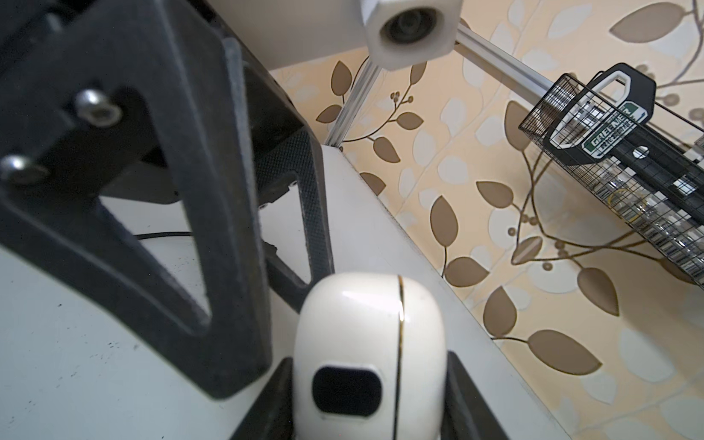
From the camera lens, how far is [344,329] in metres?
0.08

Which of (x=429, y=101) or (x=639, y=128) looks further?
(x=429, y=101)

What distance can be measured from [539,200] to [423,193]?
260 mm

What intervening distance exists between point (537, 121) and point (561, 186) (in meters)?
0.18

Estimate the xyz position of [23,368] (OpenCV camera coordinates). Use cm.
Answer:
(-25.1, 10.5, 24.0)

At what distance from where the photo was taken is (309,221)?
130 mm

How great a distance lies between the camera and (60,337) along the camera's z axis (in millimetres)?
262

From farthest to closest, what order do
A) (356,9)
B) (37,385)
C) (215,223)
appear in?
(37,385), (356,9), (215,223)

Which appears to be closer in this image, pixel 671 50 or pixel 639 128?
pixel 639 128

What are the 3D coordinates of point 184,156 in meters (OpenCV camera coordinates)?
(-0.036, -0.013, 0.064)

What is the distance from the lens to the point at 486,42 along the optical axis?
593mm

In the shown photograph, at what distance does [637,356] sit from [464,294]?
29.8 cm

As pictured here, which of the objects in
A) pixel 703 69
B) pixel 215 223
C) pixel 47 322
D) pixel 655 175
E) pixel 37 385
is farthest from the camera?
pixel 703 69

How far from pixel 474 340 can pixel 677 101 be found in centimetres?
50.5

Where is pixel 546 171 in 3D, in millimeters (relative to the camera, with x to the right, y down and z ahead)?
(387, -91, 549)

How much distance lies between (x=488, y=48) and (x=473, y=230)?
0.37 m

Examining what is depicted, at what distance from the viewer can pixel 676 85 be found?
422 millimetres

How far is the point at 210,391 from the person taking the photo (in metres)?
0.07

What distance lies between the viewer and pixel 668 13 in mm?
424

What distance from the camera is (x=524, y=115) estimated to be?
0.57 metres

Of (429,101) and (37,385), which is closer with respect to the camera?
(37,385)

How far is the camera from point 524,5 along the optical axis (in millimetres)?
562

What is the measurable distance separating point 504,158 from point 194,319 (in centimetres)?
65.9
